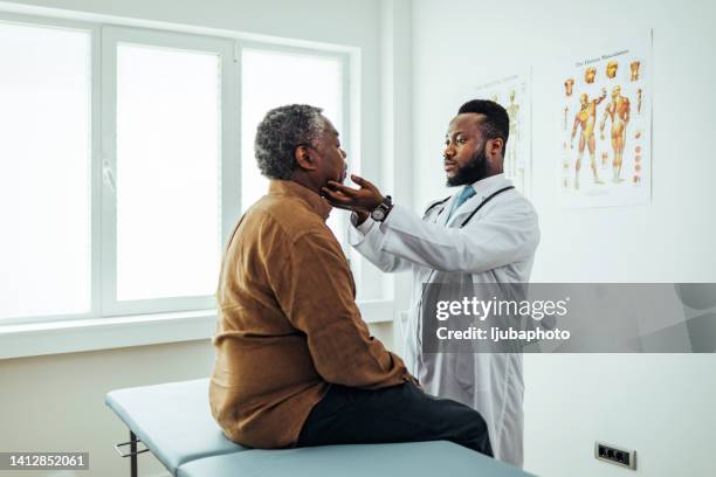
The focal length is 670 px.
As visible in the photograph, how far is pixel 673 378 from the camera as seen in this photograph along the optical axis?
2.23 m

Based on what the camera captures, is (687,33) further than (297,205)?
Yes

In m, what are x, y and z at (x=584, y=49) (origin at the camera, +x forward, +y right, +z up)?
(2.53, 0.86, 0.72)

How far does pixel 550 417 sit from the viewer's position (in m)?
2.72

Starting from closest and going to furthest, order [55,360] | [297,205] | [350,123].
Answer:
[297,205] → [55,360] → [350,123]

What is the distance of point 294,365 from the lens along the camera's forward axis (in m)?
1.50

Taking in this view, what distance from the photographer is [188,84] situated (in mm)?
3234

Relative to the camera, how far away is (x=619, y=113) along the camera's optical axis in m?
2.37

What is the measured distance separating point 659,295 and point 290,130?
142cm

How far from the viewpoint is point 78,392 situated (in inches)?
111

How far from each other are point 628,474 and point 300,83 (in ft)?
7.91

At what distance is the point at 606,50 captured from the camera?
2428 millimetres

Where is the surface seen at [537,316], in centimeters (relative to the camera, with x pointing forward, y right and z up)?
(266, 72, -31)

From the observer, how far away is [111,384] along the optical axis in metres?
2.88

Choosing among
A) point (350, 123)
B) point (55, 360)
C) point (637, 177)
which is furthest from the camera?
point (350, 123)

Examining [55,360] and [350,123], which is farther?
[350,123]

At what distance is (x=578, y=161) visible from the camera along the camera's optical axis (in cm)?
255

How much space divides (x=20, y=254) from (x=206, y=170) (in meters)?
0.91

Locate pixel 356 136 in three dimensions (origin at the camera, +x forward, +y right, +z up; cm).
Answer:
(361, -1, 55)

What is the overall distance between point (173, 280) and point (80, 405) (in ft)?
2.29

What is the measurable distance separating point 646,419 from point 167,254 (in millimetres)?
2178

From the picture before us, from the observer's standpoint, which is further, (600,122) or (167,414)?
(600,122)

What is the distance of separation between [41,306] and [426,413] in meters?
2.05
